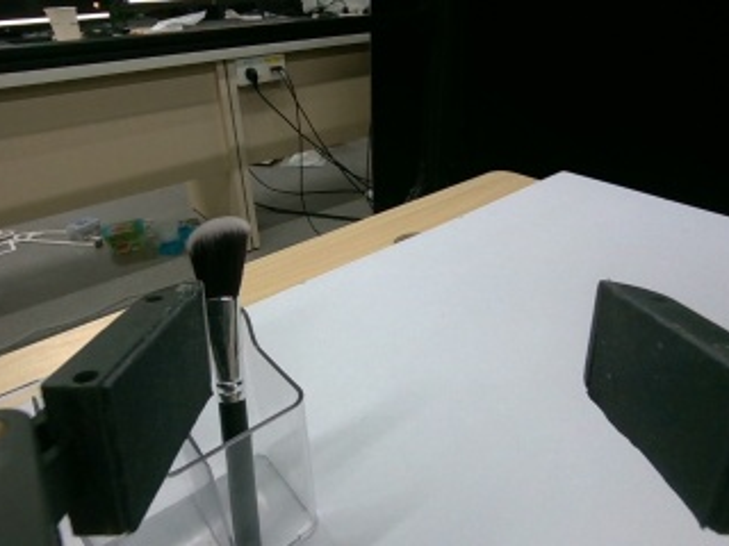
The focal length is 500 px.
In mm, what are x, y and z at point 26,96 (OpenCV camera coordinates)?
(-851, -444, 1227)

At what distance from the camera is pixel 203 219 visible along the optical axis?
2.025 metres

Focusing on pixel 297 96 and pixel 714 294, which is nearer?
pixel 714 294

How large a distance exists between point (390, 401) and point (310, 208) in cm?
186.1

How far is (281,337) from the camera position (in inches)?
14.45

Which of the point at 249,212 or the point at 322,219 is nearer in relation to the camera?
the point at 249,212

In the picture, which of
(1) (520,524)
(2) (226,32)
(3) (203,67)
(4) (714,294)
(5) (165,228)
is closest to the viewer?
(1) (520,524)

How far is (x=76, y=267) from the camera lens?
181.9 cm

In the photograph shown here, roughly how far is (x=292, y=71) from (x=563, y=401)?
5.136ft

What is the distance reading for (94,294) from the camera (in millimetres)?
1659

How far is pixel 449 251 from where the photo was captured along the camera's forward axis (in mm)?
469

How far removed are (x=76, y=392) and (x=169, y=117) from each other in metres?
1.562

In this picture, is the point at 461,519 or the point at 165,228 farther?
the point at 165,228

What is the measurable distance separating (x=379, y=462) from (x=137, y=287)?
5.321 feet

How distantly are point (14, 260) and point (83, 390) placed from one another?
88.03 inches

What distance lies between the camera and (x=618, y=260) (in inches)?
17.57

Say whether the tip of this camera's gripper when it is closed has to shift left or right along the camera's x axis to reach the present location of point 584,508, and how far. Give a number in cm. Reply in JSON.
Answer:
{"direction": "right", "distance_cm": 10.2}

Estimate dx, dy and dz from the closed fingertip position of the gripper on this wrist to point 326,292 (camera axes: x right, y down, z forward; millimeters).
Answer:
(-40, 9, 306)

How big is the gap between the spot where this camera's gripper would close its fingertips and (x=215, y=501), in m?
0.131

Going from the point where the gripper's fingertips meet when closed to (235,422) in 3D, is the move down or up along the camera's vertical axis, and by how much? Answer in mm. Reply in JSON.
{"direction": "down", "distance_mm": 55}

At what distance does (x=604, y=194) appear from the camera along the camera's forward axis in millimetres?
574

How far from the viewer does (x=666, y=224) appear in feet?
1.657

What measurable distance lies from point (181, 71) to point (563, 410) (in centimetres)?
144.6

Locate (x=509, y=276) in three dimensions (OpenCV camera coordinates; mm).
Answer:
(125, 3, 431)

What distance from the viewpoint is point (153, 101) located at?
1.407 m

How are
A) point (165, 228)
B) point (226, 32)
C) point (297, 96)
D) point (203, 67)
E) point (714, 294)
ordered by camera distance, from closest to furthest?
point (714, 294)
point (226, 32)
point (203, 67)
point (297, 96)
point (165, 228)

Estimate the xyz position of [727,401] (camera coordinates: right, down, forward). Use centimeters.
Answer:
(4.9, 1.7, 6.6)
